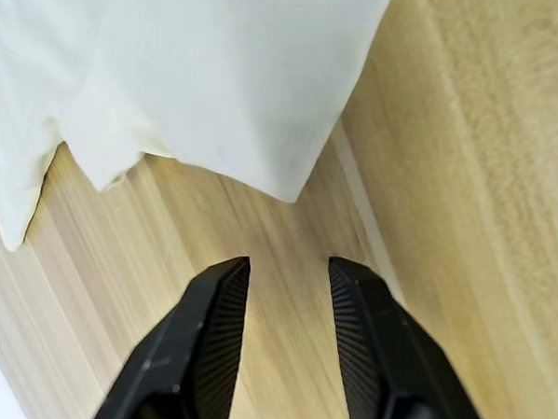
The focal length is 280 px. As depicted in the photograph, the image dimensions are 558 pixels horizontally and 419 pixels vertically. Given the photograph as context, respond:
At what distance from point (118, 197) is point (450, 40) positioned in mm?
160

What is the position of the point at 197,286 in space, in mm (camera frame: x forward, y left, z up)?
(70, 21, -20)

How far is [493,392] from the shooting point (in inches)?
3.35

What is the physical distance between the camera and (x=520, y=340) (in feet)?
0.259

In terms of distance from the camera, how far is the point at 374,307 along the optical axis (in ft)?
0.207

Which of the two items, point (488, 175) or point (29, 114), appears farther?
point (29, 114)

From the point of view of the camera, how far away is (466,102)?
0.242 feet

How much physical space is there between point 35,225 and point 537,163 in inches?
11.74

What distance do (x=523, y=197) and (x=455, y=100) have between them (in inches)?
1.20

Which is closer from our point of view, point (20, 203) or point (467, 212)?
point (467, 212)

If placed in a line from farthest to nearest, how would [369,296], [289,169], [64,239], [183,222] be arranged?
[64,239] → [183,222] → [289,169] → [369,296]

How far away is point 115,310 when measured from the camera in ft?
0.638

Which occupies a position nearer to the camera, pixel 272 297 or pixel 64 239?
pixel 272 297

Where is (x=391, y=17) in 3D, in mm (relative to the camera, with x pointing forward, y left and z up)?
(77, -29, 49)

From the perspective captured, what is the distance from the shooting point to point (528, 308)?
0.076 meters

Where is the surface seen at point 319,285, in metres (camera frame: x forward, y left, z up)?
(0.106, -0.016, -0.029)

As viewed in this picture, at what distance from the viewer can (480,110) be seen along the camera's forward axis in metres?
0.073

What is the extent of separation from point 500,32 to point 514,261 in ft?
0.190

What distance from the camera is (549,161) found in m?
0.068

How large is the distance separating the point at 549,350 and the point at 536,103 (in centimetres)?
6.8

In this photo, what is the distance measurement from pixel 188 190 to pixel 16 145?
150mm

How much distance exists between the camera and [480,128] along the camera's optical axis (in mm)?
73

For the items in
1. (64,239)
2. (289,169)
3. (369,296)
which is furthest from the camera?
(64,239)
